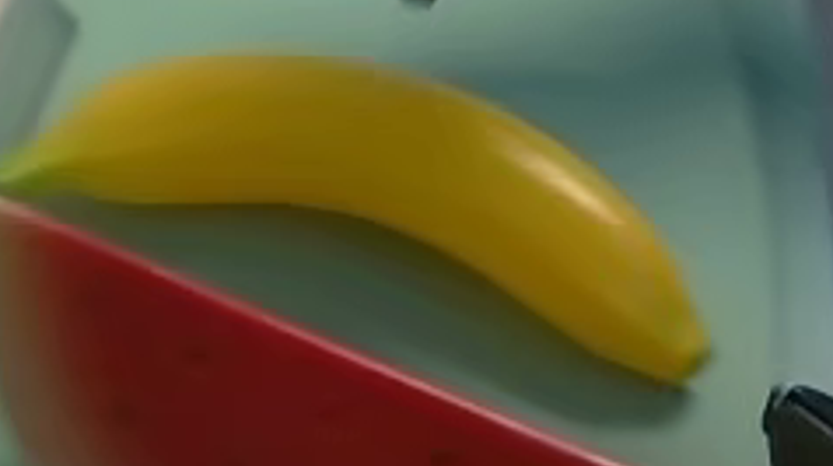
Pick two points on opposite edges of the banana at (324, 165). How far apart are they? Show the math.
Physical span: about 13.9 cm
Edge pixels: (87, 97), (678, 268)
Span in the image = sqrt((678 - 87)^2 + (268 - 97)^2) = 615 px
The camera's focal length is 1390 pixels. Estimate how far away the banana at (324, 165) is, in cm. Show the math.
Depth = focal length * physical span / span in the image = 1390 * 13.9 / 615 = 31.4 cm
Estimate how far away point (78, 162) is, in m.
0.32
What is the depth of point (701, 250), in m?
0.33
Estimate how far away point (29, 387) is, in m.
0.23
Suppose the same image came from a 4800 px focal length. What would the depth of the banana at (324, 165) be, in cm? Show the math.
Depth = focal length * physical span / span in the image = 4800 * 13.9 / 615 = 108.5 cm
